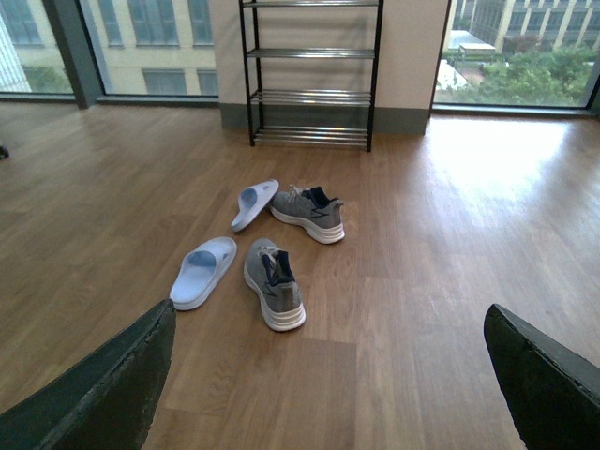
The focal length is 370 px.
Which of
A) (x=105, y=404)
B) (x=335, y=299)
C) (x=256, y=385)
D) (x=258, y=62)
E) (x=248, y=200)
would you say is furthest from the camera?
(x=258, y=62)

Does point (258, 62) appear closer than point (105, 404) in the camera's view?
No

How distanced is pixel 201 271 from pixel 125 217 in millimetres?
443

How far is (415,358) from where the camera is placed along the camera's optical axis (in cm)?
70.7

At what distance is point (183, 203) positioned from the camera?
4.004ft

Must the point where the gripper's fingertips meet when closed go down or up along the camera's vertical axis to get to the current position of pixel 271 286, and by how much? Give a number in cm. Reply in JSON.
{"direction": "down", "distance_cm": 9.0}

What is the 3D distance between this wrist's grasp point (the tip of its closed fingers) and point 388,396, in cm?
62.3

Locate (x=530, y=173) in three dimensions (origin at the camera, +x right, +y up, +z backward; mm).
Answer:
(869, 210, -1401)

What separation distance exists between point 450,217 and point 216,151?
0.99 m

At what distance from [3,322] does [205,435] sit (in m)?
0.53

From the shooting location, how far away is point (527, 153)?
5.181 ft

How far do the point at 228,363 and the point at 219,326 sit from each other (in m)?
0.10

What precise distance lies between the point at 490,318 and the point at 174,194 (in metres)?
1.28

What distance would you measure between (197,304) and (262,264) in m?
0.17

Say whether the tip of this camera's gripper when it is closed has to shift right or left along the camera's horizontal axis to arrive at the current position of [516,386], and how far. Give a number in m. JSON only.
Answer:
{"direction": "right", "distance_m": 0.042}

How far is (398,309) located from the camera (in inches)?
31.98

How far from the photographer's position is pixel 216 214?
3.824 ft

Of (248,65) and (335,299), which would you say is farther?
(248,65)

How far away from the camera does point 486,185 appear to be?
133.2cm

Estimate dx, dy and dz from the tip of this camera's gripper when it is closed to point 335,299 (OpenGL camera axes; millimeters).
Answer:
(71, -135, -743)

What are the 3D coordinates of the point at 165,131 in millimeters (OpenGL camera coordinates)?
(-663, 481, -1829)

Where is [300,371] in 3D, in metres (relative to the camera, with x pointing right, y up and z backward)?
(0.000, -0.262, -0.687)

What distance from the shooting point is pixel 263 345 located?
736mm

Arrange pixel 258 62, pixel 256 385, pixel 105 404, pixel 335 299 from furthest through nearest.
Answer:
pixel 258 62
pixel 335 299
pixel 256 385
pixel 105 404

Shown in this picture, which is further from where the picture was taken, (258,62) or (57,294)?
(258,62)

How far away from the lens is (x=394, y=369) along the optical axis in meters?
0.69

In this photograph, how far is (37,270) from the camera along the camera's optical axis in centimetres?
93.1
